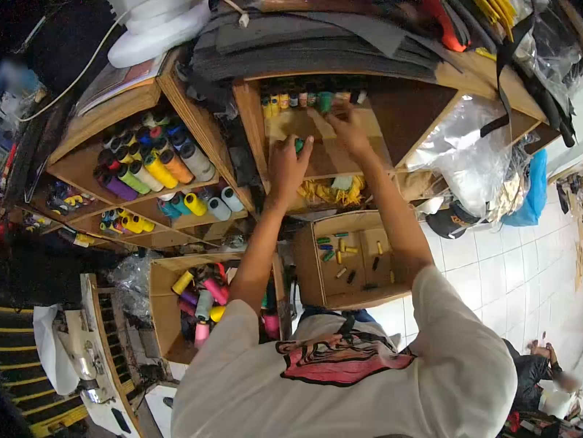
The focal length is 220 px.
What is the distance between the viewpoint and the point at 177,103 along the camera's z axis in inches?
10.77

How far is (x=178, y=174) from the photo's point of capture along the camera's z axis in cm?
44.7

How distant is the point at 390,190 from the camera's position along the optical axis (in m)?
0.371

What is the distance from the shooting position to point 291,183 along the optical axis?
0.430 metres

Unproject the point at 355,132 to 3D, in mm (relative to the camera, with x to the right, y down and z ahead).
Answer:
(120, -167, 396)

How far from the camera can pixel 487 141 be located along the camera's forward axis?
41.5 centimetres

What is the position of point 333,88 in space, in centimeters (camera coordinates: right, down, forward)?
(11.0, -36.1, 53.3)

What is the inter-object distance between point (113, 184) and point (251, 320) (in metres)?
0.436

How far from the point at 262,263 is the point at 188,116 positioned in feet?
0.932

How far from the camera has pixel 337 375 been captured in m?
0.216

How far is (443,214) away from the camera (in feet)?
4.099

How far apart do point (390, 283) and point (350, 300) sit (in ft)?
0.618

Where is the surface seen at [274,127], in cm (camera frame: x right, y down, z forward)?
(-4.9, -24.5, 56.5)

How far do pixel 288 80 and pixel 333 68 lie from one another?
384mm

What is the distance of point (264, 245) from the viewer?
0.400 metres

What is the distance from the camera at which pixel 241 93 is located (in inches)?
10.85
